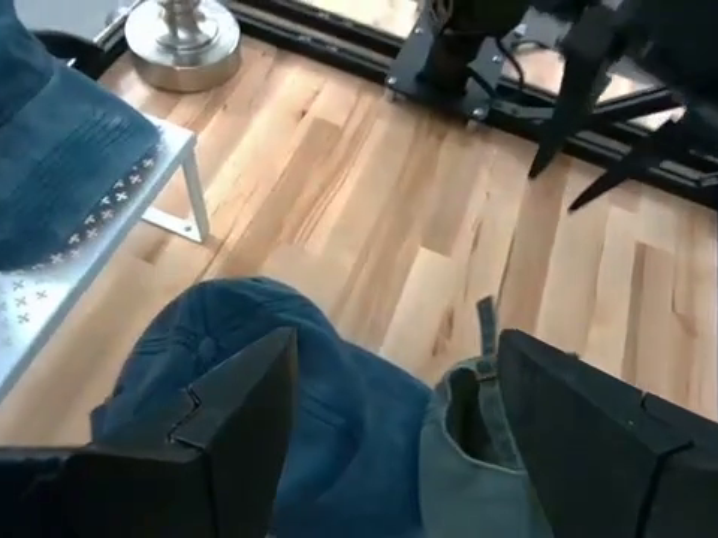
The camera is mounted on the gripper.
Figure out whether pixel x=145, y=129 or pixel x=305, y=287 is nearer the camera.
pixel x=145, y=129
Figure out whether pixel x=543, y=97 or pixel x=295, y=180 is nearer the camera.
pixel x=295, y=180
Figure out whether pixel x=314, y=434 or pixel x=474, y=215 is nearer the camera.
pixel x=314, y=434
